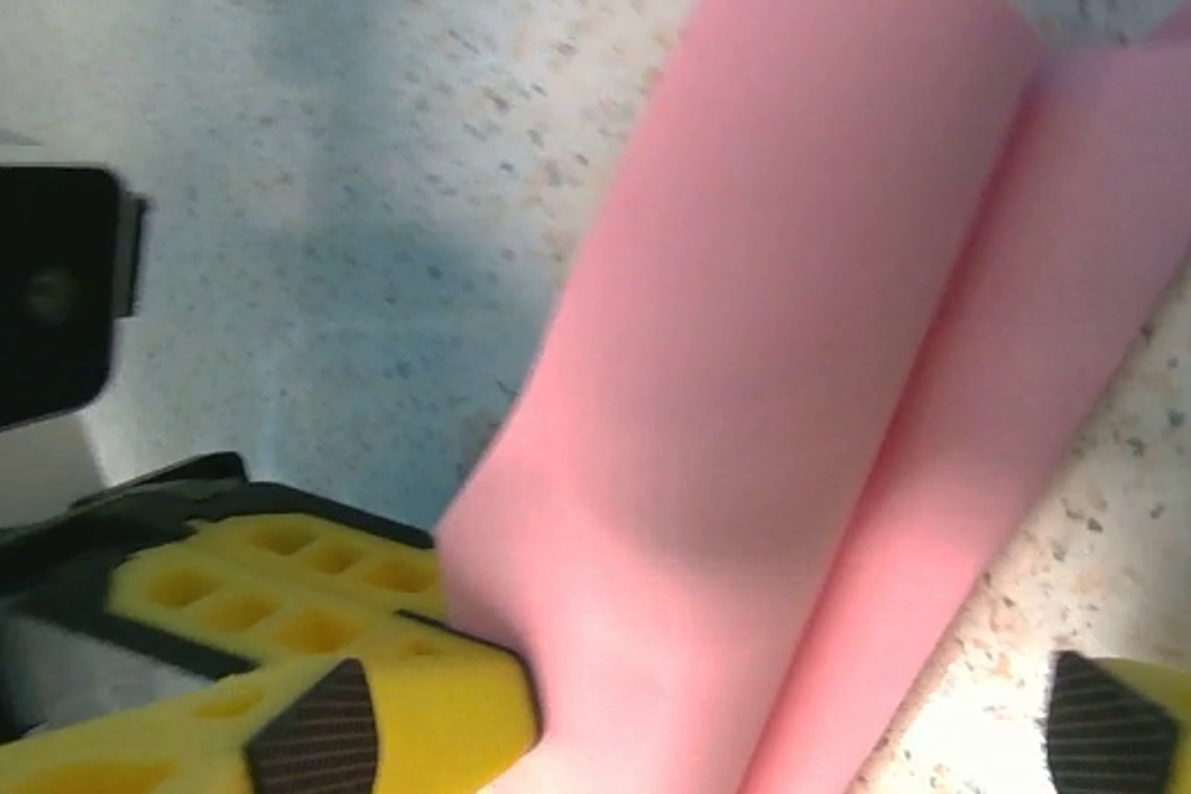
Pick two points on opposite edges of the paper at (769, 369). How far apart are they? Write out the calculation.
True size ≈ 6.3 cm
Edge pixels: (582, 257), (1016, 518)
Size in the image = √((1016 − 582)² + (518 − 257)²) = 506 px
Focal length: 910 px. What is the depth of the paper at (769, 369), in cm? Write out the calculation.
Depth = focal length × true size / size in the image = 910 × 6.3 / 506 = 11.3 cm
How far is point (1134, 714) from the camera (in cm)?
7.6
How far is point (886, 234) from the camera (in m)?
0.10
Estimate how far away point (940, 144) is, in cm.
10.0
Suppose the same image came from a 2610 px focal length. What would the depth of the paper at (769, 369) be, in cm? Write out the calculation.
Depth = focal length × true size / size in the image = 2610 × 6.3 / 506 = 32.5 cm
